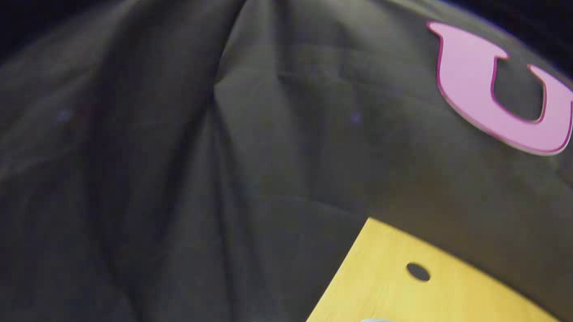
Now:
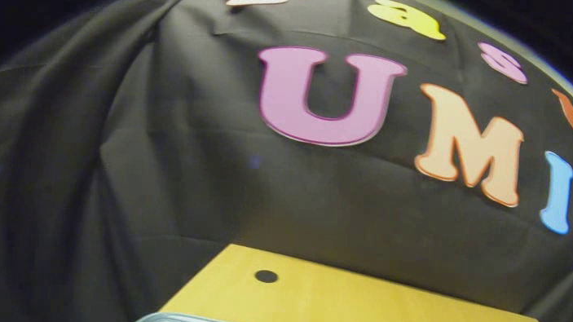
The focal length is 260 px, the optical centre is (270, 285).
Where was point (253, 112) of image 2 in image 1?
[430, 82]
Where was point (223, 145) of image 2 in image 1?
[394, 104]
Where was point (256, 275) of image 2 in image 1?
[407, 268]
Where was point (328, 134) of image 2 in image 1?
[516, 133]
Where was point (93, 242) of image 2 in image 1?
[204, 196]
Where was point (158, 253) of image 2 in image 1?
[284, 214]
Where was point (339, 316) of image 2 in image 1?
out of view
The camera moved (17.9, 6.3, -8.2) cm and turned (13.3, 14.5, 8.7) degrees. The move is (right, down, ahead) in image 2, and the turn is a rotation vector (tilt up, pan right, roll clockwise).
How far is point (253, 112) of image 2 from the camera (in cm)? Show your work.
Same point in image 1: (430, 82)
Lens distortion: too large to triangulate
Depth ≈ 45.0 cm
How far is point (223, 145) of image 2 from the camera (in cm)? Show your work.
Same point in image 1: (394, 104)
Lens distortion: too large to triangulate
Depth ≈ 50.6 cm
